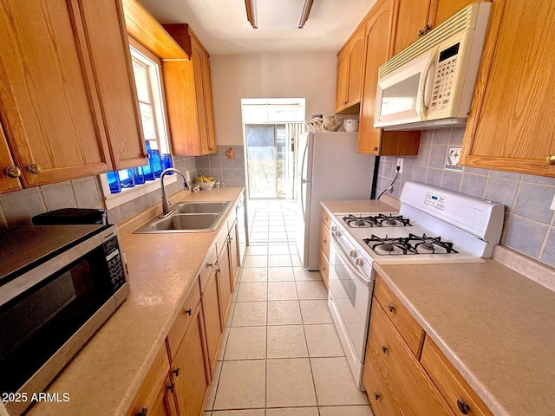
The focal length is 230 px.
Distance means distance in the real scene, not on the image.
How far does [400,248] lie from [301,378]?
1.04 meters

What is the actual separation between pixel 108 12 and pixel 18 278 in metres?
1.17

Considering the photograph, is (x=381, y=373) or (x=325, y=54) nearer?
(x=381, y=373)

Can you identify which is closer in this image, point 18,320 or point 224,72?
point 18,320

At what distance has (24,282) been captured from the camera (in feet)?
1.59

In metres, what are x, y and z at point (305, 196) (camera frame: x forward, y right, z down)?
(2.36, 0.29, -0.12)

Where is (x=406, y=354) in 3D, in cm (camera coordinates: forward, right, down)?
(89, 51, 58)

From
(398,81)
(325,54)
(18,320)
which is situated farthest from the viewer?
(325,54)

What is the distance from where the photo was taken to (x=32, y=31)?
2.22 ft

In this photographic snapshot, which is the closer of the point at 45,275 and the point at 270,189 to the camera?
the point at 45,275

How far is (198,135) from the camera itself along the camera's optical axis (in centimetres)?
229

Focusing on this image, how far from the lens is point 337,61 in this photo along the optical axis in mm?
2756

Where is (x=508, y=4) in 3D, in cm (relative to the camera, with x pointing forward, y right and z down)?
(76, 78, -68)

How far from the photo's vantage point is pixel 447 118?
960 millimetres

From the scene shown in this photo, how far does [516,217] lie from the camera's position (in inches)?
40.0

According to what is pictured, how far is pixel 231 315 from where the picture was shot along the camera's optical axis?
196 centimetres

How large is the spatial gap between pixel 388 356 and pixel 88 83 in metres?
1.70

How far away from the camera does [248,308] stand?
2.04 metres

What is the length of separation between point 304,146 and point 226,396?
2.08 metres

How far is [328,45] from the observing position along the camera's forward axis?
2531 millimetres

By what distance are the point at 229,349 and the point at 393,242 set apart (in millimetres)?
1363

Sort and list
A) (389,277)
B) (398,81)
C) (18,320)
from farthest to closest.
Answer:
(398,81) > (389,277) > (18,320)

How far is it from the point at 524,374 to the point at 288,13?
7.52 feet
